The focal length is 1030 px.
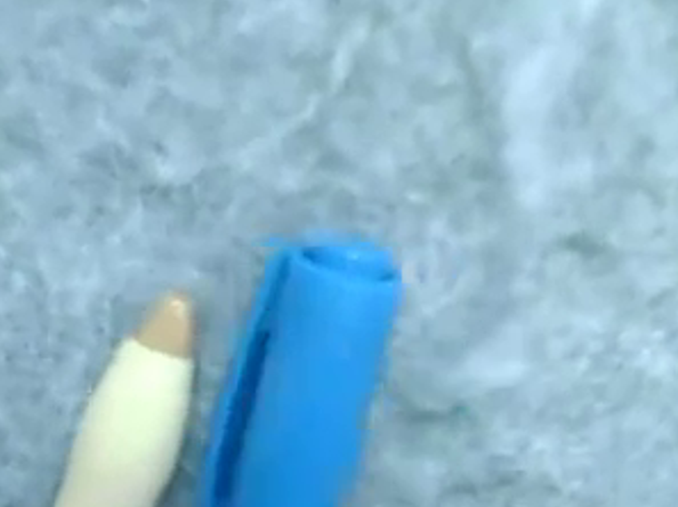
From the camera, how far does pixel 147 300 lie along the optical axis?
10.8 centimetres

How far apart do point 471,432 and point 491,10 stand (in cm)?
4.4

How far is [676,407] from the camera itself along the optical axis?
0.113 meters

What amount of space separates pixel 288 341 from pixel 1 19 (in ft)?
0.135

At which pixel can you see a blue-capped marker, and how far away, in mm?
(297, 403), 99 mm

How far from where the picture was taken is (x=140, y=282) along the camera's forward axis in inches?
4.23

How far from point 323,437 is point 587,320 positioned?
3.2 centimetres

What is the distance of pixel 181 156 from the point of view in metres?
0.104

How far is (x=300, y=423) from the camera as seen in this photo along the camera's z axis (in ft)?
0.326

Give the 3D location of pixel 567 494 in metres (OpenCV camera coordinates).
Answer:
(0.026, 0.027, 0.115)

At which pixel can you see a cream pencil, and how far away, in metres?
[117,451], 0.106 metres

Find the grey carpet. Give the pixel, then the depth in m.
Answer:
(640, 151), 0.105 m

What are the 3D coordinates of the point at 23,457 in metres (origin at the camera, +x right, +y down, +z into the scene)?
(-0.035, 0.023, 0.113)

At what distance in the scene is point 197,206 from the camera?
0.105 m

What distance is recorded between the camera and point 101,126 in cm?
10.3

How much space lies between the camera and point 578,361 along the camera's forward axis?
0.365ft
